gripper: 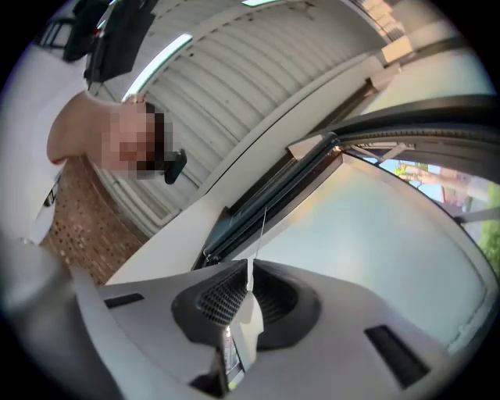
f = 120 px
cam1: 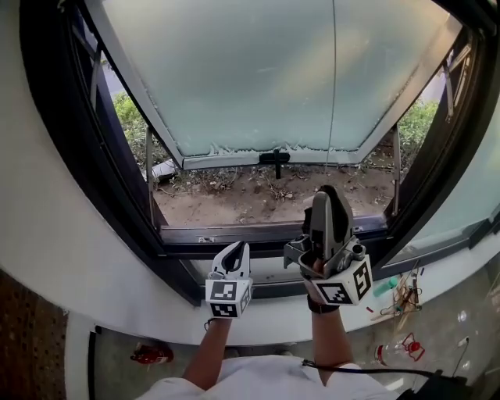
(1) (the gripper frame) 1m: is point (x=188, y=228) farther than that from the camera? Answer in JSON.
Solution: {"value": false}
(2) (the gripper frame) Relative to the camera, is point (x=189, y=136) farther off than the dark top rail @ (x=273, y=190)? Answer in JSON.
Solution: {"value": true}
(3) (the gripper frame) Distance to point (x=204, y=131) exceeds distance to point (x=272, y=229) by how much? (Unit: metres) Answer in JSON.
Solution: {"value_m": 0.764}
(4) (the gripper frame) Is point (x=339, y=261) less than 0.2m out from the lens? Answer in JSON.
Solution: {"value": false}
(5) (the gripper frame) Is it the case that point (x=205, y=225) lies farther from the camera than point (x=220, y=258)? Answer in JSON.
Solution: {"value": true}
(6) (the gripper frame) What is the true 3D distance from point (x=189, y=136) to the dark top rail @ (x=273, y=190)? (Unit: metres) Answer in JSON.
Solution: {"value_m": 1.441}
